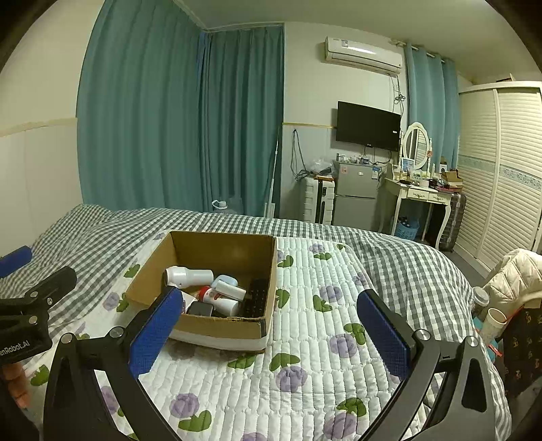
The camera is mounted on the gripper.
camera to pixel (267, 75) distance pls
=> about 1.860m
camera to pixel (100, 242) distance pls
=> about 0.402m
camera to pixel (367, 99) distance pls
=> about 1.784m
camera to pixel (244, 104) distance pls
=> about 2.022m
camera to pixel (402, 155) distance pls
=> about 1.856m
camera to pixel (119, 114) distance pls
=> about 0.933m
